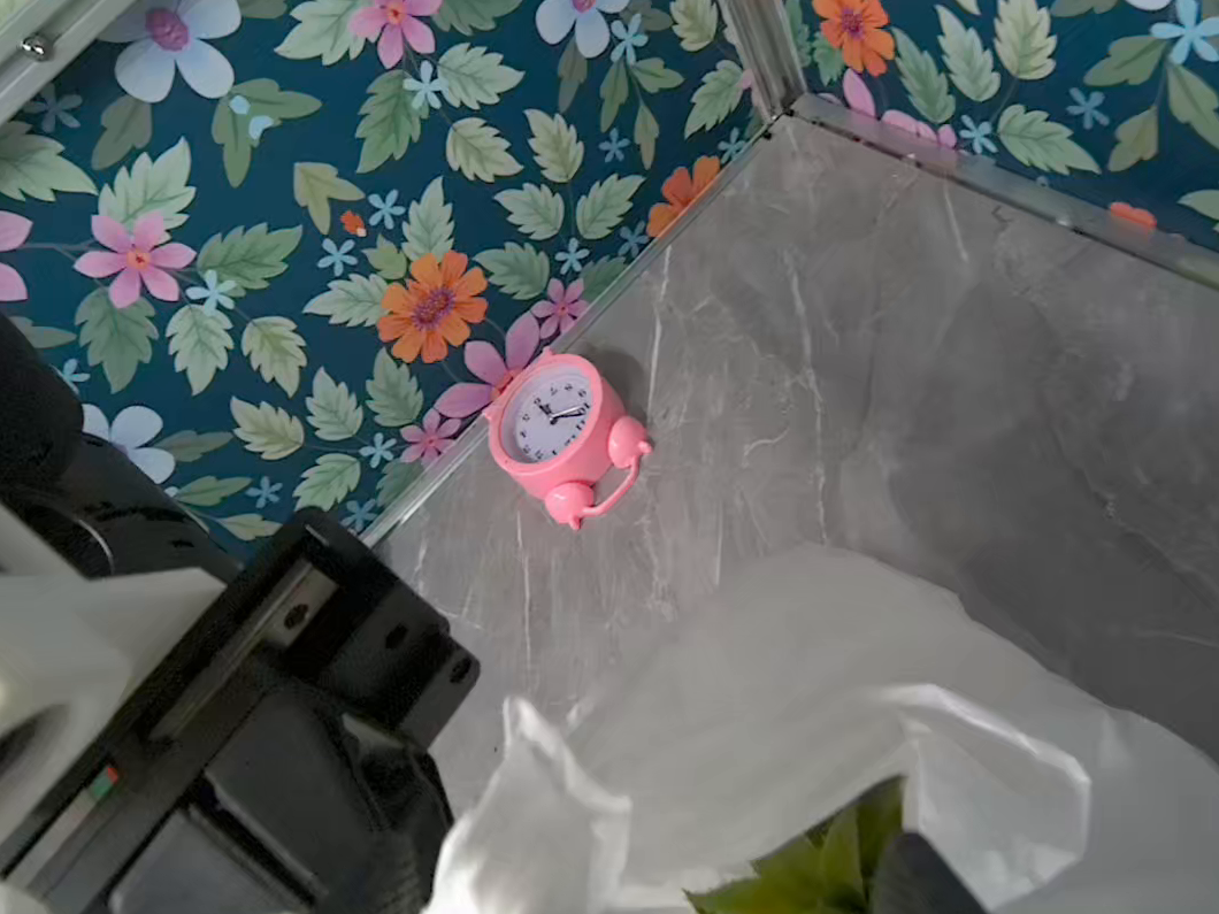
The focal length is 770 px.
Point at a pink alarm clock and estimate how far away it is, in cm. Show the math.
Location: (559, 429)
Opposite edges: (521, 484), (613, 392)
Size in pixels = sqrt((613 - 521)^2 + (484 - 392)^2) = 130 px
Physical size: about 9.6 cm
Distance from the camera = focal length * physical size / size in pixels = 770 * 9.6 / 130 = 56.9 cm
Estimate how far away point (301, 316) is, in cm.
63.0
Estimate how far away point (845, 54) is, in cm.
64.5
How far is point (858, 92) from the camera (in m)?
0.667
